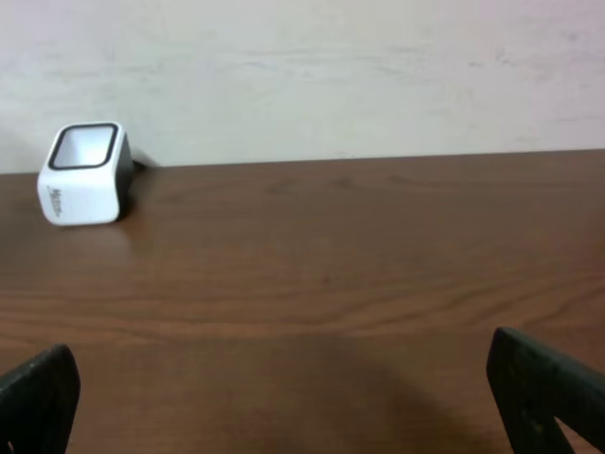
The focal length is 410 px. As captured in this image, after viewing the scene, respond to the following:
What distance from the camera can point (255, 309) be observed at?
1.140ft

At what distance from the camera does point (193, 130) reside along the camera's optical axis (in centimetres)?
58.1

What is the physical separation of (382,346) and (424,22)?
1.390 feet

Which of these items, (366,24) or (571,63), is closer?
(366,24)

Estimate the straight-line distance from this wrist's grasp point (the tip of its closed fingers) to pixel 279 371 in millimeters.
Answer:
212

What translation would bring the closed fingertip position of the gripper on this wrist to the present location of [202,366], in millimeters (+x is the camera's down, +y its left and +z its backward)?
(68, 67, -202)

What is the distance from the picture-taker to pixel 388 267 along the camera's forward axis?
15.59 inches

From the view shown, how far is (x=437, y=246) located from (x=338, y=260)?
0.345 feet

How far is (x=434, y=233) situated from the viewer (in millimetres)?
448

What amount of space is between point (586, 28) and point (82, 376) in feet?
2.275

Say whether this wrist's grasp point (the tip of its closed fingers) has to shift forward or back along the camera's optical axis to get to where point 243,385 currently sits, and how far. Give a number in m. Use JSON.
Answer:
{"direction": "forward", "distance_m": 0.189}

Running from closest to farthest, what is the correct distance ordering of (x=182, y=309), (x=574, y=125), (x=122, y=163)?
(x=182, y=309) < (x=122, y=163) < (x=574, y=125)

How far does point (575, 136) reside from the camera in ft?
2.057

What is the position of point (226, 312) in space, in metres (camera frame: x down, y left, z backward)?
(0.072, 0.065, -0.344)

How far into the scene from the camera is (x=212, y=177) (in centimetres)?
57.1

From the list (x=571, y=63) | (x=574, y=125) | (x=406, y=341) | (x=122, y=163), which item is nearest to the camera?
(x=406, y=341)

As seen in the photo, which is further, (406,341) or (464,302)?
(464,302)

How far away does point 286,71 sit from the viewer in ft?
1.799

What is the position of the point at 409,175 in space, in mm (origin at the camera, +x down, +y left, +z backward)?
(-70, -144, -569)

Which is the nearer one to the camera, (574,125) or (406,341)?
(406,341)

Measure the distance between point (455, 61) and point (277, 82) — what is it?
0.239 meters

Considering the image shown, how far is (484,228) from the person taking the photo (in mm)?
456

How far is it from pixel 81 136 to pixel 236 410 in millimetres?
393

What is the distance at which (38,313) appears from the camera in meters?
0.340

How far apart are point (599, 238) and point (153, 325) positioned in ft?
1.465

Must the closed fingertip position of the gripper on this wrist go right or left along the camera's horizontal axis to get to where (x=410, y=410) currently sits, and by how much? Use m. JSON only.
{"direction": "right", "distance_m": 0.076}

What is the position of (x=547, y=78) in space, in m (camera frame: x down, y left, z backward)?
(-0.203, -0.334, -0.580)
